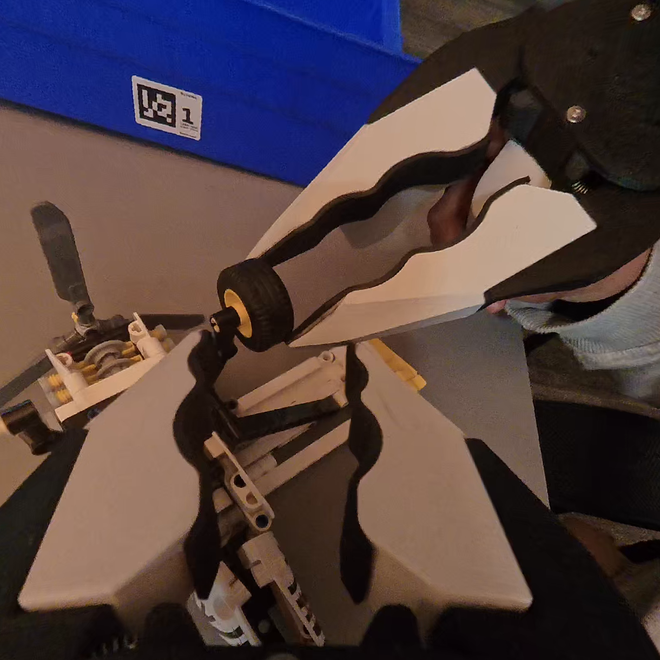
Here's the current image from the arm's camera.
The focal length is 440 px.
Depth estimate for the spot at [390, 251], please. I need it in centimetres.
Approx. 32.1 centimetres
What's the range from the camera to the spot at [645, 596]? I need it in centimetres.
Approx. 28.7 centimetres
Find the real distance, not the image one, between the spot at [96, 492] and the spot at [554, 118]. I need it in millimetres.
Approx. 171 millimetres
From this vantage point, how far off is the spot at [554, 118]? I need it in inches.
Approx. 6.3 inches
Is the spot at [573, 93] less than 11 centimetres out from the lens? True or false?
False
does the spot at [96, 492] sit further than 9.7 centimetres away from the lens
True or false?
False
